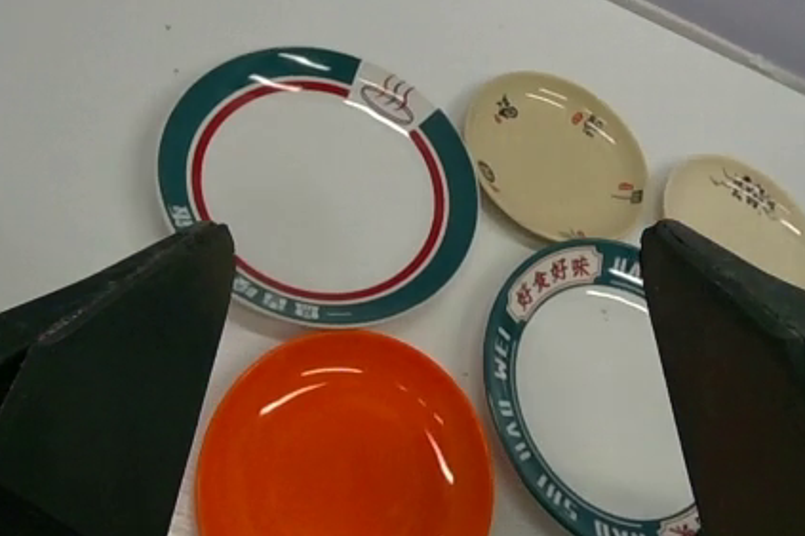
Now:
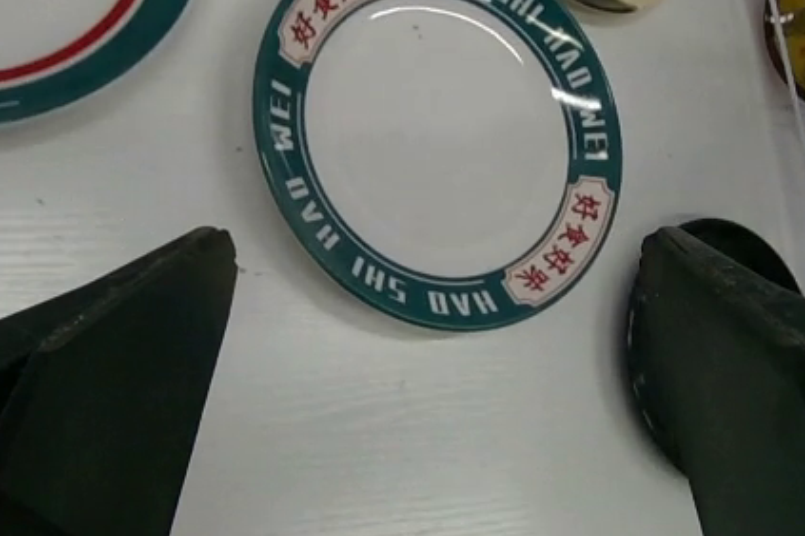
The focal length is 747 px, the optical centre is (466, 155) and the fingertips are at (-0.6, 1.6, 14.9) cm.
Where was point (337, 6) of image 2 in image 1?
[549, 285]
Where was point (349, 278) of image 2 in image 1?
[535, 487]
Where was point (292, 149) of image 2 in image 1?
[505, 379]
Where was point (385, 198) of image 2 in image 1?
[567, 435]
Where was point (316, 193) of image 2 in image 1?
[517, 416]
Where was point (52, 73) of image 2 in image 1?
[370, 299]
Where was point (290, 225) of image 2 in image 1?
[498, 435]
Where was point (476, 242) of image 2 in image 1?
[637, 491]
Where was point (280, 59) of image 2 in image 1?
[506, 314]
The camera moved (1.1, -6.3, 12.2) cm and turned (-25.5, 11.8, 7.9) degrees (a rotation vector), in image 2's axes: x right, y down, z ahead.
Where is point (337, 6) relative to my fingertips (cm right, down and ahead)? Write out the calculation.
Same point in image 1: (549, 285)
Lens distortion: small
Without the rotation = (549, 285) rotated by (25.5, -11.8, -7.9) degrees = (386, -56)
Parallax in y = -56 - 6 = -62 px
Pixels from centre = -56 - 155 = -211 px
Depth = (focal length * move down - pixels from centre * move ahead) / parallax = (747 * (-6.3) - (-211) * 12.2) / (-62) = (-4706.1 - (-2574.2)) / (-62) = -2131.9 / (-62) = 34.4 cm
Right of the camera = (x - centre x) * depth / focal length = (337 - 466) * 34.4 / 747 = -5.9 cm
Down from the camera = (y - centre y) * depth / focal length = (6 - 155) * 34.4 / 747 = -6.9 cm
From the fingertips = (right, down, depth) - fingertips = (-5.9, -6.9, 34.4) - (-0.6, 1.6, 14.9) = (-5.3, -8.5, 19.5) cm
If I closed now, would that point be between the fingertips? no
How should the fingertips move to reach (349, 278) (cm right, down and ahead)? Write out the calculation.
Same point in image 1: (535, 487)
Lens distortion: small
Without the rotation = (535, 487) rotated by (25.5, -11.8, -7.9) degrees = (398, 134)
Parallax in y = 134 - 278 = -144 px
Pixels from centre = 134 - 155 = -21 px
Depth = (focal length * move down - pixels from centre * move ahead) / parallax = (747 * (-6.3) - (-21) * 12.2) / (-144) = (-4706.1 - (-256.2)) / (-144) = -4449.9 / (-144) = 30.9 cm
Right of the camera = (x - centre x) * depth / focal length = (349 - 466) * 30.9 / 747 = -4.8 cm
Down from the camera = (y - centre y) * depth / focal length = (278 - 155) * 30.9 / 747 = 5.1 cm
From the fingertips = (right, down, depth) - fingertips = (-4.8, 5.1, 30.9) - (-0.6, 1.6, 14.9) = (-4.2, 3.5, 16.0) cm
If I closed now, would that point be between the fingertips? no
